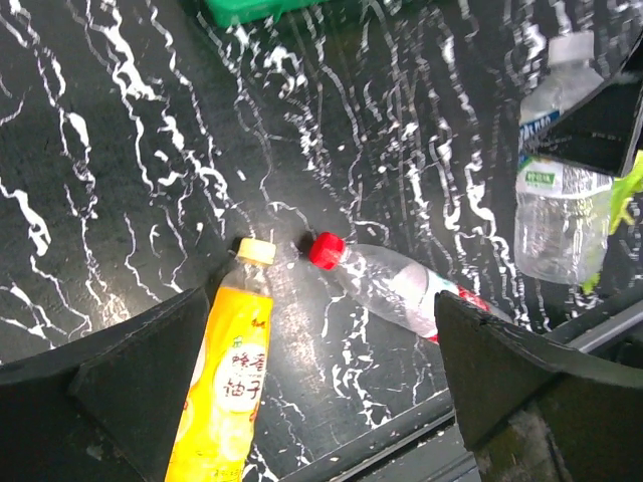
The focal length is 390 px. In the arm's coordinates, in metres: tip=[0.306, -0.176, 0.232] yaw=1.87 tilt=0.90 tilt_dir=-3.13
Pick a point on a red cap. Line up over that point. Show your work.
Red cap: pixel (327, 250)
Spot straight below the gripper: (243, 262)
Gap right in the picture ≈ 0.073 m
Gap up in the picture ≈ 0.011 m
Picture right, in the arm's axes = (cos(yaw), sin(yaw)) = (cos(1.87), sin(1.87)) = (-0.295, 0.956)
Picture up, in the arm's axes = (-sin(yaw), cos(yaw)) = (-0.956, -0.295)
Move = gap right × picture right + gap up × picture up = 0.073 × (-0.295, 0.956) + 0.011 × (-0.956, -0.295) = (-0.032, 0.067) m
Goal = tip + move = (0.306, -0.176) + (-0.032, 0.067) = (0.274, -0.109) m
Distance to move = √((-0.032)² + 0.067²) = 0.074 m
Lined up before the move (within 0.02 m)? 0.074 ≥ 0.02, so no
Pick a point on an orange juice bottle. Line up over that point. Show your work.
Orange juice bottle: pixel (215, 432)
Spot straight below the gripper: (243, 262)
Gap right in the picture ≈ -0.025 m
Gap up in the picture ≈ -0.126 m
Picture right, in the arm's axes = (cos(yaw), sin(yaw)) = (cos(1.87), sin(1.87)) = (-0.295, 0.956)
Picture up, in the arm's axes = (-sin(yaw), cos(yaw)) = (-0.956, -0.295)
Move = gap right × picture right + gap up × picture up = -0.025 × (-0.295, 0.956) + (-0.126) × (-0.956, -0.295) = (0.128, 0.013) m
Goal = tip + move = (0.306, -0.176) + (0.128, 0.013) = (0.434, -0.163) m
Distance to move = √(0.128² + 0.013²) = 0.129 m
Lined up before the move (within 0.02 m)? 0.129 ≥ 0.02, so no
